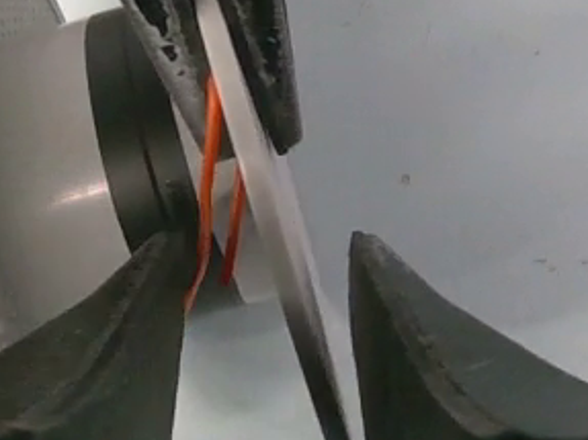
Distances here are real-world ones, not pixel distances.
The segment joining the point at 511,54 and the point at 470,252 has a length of 3.1 inches.
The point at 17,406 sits 2.9 inches from the camera.
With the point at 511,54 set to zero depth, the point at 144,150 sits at -5.8 inches.
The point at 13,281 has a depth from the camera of 6.4 inches.
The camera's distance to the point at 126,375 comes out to 3.6 inches.
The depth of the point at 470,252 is 11.7 inches.
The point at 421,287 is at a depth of 4.5 inches.
